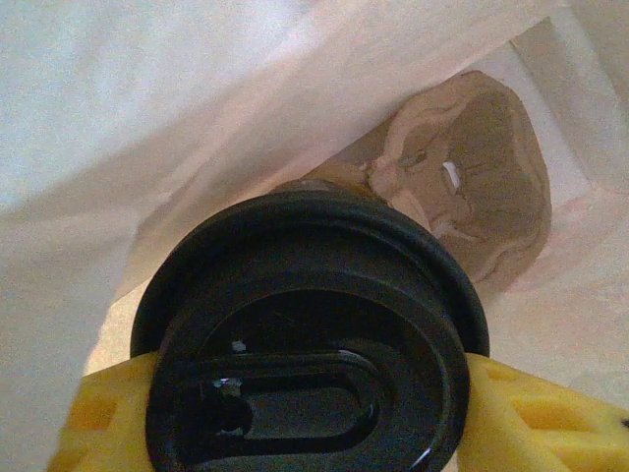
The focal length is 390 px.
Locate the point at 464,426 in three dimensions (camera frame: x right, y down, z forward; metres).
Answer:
(0.029, 0.038, 0.075)

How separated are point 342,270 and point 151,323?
4.8 cm

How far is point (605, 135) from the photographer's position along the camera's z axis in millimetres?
235

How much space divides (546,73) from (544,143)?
0.135 ft

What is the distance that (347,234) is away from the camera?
0.269ft

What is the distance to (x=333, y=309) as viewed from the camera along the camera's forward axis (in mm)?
74

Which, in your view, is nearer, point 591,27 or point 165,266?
point 165,266

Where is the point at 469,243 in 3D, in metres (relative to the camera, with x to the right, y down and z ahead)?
(0.083, 0.006, 0.211)

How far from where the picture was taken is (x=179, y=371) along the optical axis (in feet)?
0.236

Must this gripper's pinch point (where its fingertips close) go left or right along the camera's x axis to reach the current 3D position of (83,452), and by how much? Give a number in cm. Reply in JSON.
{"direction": "left", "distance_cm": 3.5}

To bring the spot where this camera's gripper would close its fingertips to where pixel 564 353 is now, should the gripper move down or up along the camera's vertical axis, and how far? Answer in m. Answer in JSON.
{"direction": "down", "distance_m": 0.052}

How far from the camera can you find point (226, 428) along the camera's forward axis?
7.4cm

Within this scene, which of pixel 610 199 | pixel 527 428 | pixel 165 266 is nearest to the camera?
pixel 527 428

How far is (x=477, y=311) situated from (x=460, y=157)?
0.459 feet

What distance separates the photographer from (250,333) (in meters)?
0.075

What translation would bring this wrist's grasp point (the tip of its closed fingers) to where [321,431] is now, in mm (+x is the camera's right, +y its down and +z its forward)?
(0, 4, -17)

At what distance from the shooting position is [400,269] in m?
0.078

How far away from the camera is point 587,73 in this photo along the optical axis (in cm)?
22.7

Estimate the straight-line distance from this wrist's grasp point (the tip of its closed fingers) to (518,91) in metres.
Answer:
0.221

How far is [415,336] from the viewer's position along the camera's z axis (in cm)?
7.4

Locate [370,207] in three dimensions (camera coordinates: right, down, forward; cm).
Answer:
(1.1, -0.5, 8.1)

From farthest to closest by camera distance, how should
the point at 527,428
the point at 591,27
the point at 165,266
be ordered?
the point at 591,27, the point at 165,266, the point at 527,428

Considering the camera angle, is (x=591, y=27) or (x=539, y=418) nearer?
(x=539, y=418)

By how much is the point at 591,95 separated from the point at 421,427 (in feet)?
0.815

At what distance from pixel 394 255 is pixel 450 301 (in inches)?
0.76
